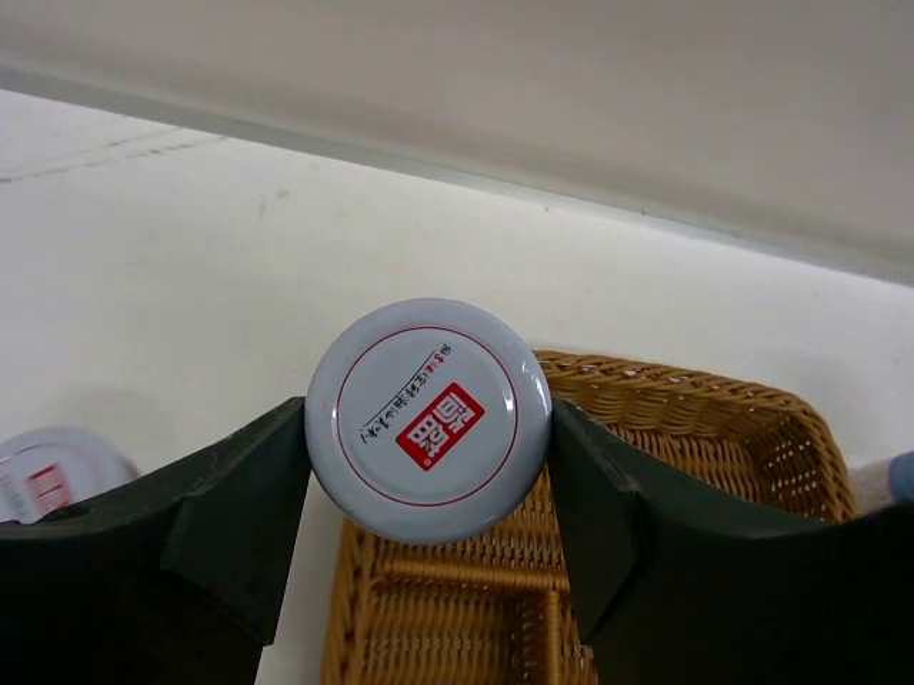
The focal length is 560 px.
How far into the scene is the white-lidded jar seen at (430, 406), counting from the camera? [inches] 5
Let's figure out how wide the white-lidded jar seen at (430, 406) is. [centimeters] 6
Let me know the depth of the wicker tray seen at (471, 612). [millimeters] 310
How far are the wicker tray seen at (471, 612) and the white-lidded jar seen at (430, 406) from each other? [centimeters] 22
